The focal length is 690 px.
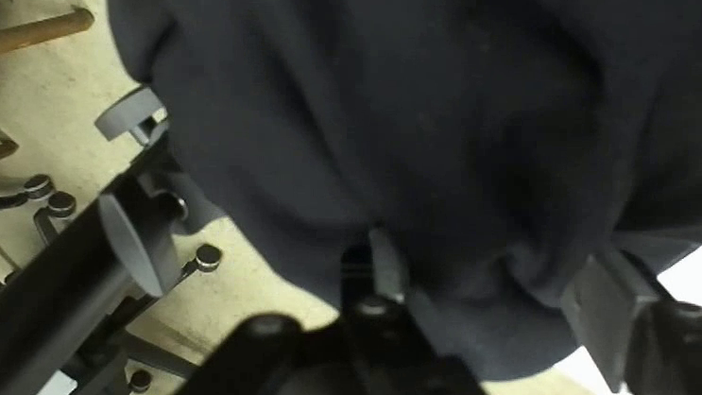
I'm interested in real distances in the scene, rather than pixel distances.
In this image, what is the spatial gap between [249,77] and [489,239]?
0.064 m

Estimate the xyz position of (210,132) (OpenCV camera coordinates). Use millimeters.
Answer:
(-35, -16, 171)

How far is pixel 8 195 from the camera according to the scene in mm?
1976

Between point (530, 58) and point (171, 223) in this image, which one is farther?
point (171, 223)

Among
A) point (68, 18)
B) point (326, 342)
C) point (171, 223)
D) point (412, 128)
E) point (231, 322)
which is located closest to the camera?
point (326, 342)

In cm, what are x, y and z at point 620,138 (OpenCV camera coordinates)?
(5.3, -1.2, 13.7)

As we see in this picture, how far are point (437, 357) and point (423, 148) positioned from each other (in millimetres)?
54

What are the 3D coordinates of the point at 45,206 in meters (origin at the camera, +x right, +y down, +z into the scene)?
(-0.822, 0.024, 1.876)

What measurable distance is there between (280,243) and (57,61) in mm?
1618

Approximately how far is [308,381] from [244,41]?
0.246ft

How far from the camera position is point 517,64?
0.136 meters

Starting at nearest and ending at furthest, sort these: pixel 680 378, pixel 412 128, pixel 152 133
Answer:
pixel 680 378 < pixel 412 128 < pixel 152 133

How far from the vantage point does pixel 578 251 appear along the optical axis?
149mm

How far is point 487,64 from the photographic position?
0.446ft

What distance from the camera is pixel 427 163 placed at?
0.488 ft

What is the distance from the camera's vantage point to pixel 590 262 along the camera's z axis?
155mm

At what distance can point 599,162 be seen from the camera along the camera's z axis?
0.139m

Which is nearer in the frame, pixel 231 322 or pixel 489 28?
pixel 489 28

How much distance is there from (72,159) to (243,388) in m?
1.843

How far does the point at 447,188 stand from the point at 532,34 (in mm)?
37

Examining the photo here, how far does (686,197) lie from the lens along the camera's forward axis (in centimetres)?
14.7

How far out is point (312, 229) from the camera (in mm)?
172

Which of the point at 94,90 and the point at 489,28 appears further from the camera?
the point at 94,90
